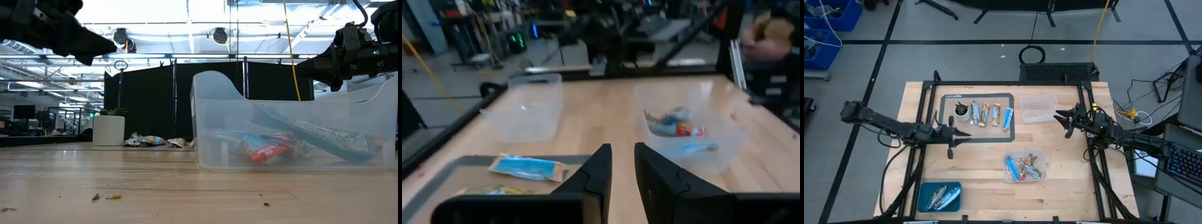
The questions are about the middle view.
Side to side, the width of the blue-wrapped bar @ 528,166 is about 0.037m.
